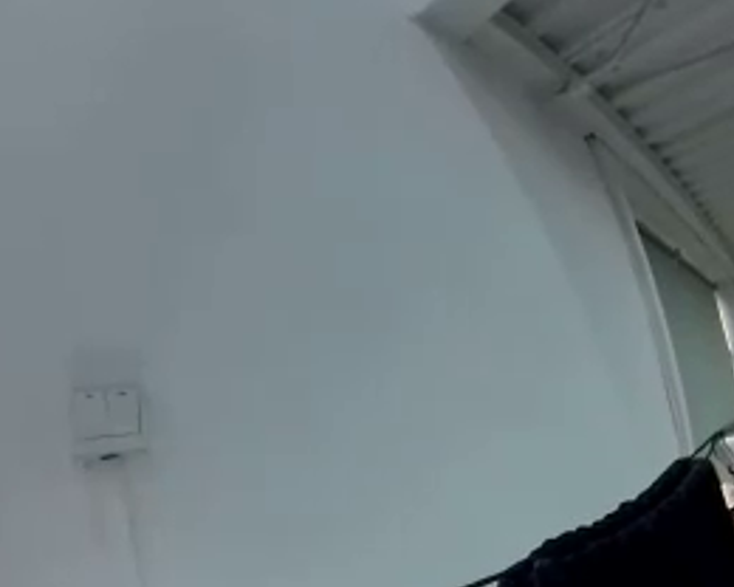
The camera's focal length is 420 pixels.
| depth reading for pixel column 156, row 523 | 40.3 centimetres |
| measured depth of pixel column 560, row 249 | 126.8 centimetres |
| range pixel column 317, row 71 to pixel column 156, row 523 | 89.8 centimetres |
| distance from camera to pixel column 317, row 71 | 90.8 centimetres |
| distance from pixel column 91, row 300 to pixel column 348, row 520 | 45.1 centimetres |
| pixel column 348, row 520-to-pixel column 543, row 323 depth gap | 50.8 centimetres |
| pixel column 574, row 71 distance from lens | 180.5 centimetres |
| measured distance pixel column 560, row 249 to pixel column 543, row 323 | 33.7 centimetres |
